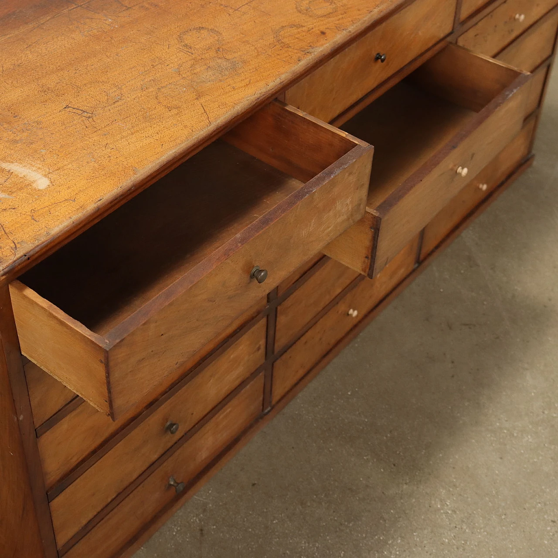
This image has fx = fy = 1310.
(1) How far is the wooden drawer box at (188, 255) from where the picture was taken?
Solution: 151.3 cm.
